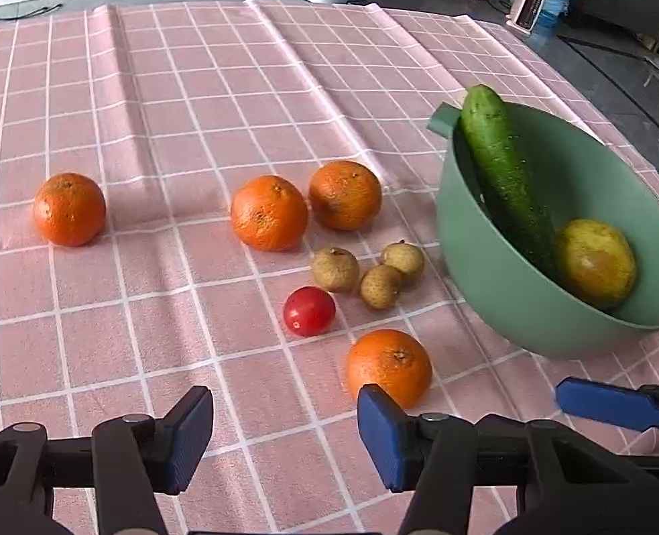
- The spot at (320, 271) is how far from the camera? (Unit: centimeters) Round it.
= 28
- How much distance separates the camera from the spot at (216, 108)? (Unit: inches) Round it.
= 15
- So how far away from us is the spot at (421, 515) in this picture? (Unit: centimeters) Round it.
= 7
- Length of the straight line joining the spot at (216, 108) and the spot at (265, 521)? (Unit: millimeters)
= 302
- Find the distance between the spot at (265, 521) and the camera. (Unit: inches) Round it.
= 8
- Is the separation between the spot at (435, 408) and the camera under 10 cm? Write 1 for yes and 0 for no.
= 0
